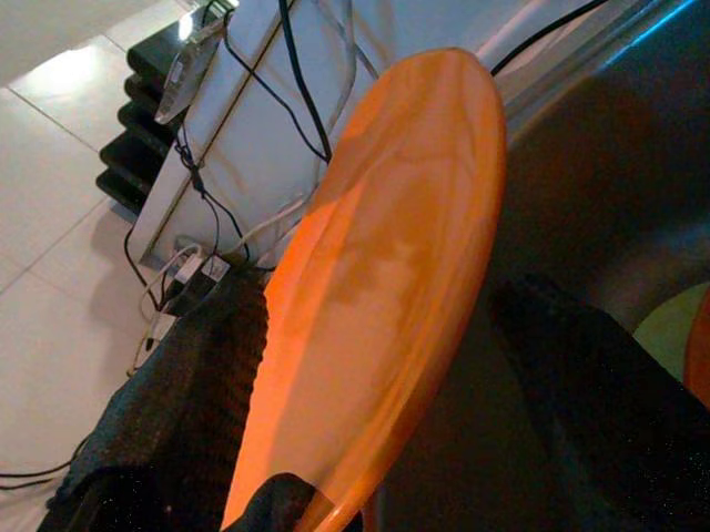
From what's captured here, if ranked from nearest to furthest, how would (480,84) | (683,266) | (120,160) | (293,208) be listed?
(480,84), (683,266), (293,208), (120,160)

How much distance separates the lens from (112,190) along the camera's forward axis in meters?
0.807

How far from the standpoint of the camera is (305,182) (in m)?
0.563

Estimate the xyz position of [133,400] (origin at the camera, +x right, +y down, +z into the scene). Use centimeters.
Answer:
(-3.1, 2.0, 6.3)

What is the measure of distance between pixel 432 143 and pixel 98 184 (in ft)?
2.693

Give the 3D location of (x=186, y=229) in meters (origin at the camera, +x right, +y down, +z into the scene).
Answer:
(-0.282, -0.051, 0.753)

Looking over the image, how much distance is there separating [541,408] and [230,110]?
52.1 centimetres

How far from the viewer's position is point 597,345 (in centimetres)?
7.5

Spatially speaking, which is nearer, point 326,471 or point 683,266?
point 326,471

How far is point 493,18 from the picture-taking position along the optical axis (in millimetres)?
377

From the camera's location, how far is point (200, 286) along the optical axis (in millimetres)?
697

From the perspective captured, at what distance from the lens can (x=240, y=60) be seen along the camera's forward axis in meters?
0.452

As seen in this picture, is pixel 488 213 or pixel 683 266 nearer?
pixel 488 213

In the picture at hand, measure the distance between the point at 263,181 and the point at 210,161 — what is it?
3.15 inches

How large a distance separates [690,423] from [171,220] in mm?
776

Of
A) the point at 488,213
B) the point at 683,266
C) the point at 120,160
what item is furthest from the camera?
the point at 120,160

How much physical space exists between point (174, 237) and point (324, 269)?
620 millimetres

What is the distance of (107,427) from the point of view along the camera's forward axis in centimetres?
6.1

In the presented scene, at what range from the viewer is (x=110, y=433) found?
60mm

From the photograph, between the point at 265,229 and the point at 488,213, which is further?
the point at 265,229

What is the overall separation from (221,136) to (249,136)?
0.042 metres

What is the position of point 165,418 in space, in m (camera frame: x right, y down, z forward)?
(-0.026, 0.022, 0.061)

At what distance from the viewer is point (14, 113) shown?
875 mm
